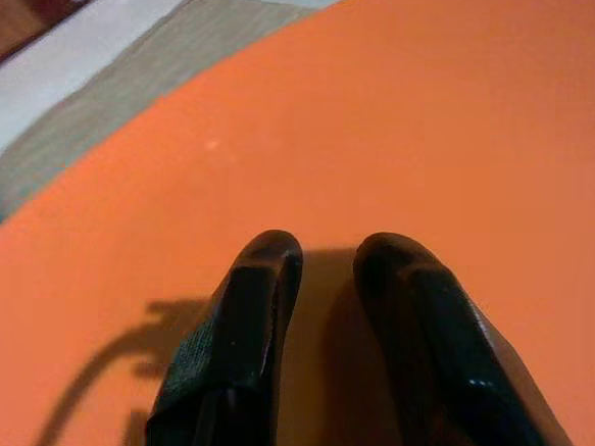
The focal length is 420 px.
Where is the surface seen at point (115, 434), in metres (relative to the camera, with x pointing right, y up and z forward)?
(-0.045, -0.052, 0.103)

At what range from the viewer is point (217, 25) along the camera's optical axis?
0.790ft

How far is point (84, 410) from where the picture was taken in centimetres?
10.8

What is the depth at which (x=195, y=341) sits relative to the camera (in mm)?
68

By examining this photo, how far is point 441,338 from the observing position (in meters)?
0.06

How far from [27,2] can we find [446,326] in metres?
0.38

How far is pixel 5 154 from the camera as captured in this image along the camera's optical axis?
252 millimetres

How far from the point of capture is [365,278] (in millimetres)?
92

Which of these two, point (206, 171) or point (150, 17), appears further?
point (150, 17)

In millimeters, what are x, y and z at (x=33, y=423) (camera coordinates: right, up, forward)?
(-69, -52, 108)

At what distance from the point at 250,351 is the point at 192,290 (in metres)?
0.06

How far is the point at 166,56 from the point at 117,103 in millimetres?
41

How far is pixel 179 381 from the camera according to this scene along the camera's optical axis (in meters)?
0.06

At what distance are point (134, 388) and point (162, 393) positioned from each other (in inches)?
2.12

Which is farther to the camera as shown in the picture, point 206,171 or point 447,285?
point 206,171

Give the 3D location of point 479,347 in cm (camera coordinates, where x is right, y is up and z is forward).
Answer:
(2.7, -1.9, 6.2)

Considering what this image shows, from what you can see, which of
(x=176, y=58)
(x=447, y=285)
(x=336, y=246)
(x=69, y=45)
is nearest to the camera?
(x=447, y=285)

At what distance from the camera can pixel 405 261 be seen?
80mm

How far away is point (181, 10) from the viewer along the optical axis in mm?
271

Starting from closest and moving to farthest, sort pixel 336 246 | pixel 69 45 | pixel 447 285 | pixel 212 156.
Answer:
pixel 447 285 < pixel 336 246 < pixel 212 156 < pixel 69 45

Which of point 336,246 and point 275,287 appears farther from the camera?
point 336,246

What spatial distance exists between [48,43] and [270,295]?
0.36m

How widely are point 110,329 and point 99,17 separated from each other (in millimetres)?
296
